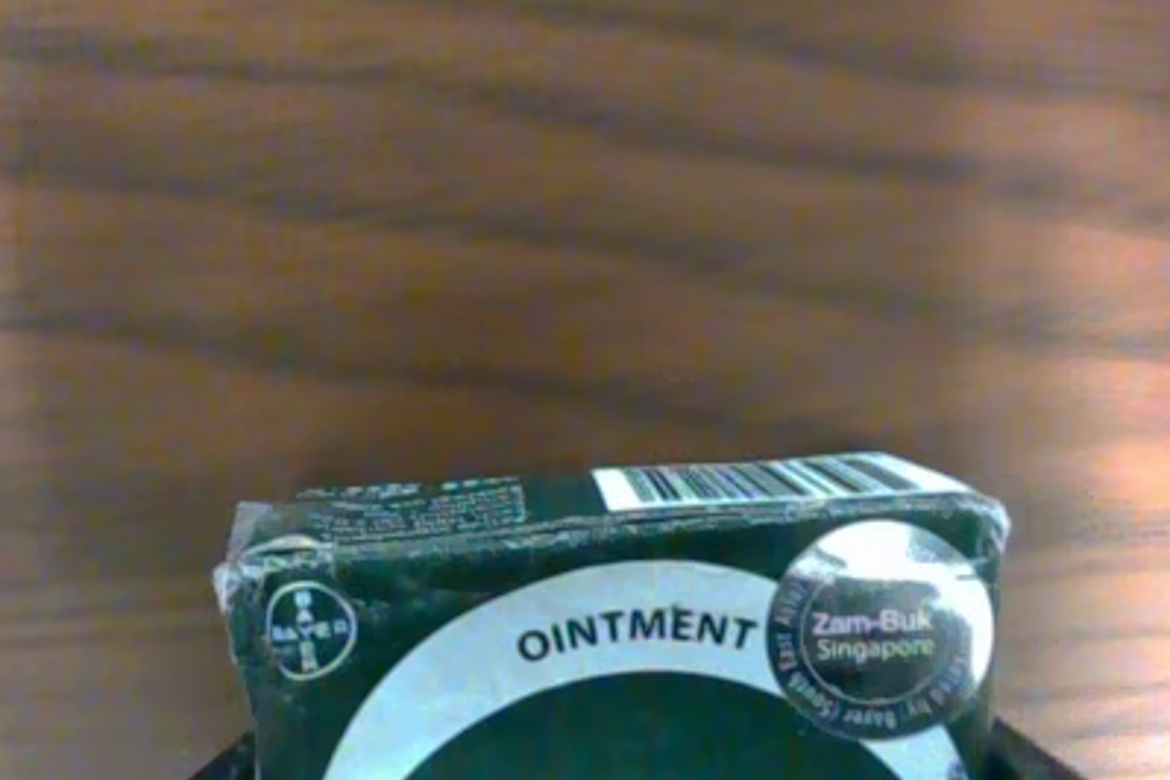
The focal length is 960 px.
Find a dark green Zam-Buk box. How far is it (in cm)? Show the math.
Position in the image: (617, 681)
Opposite edges: (256, 722), (989, 722)
Span in pixels = 989 - 256 = 733 px
Actual span ~ 5.7 cm
Depth = focal length * actual span / span in pixels = 960 * 5.7 / 733 = 7.5 cm
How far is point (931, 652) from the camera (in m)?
0.074
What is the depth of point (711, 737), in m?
0.073
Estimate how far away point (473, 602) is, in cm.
7.1
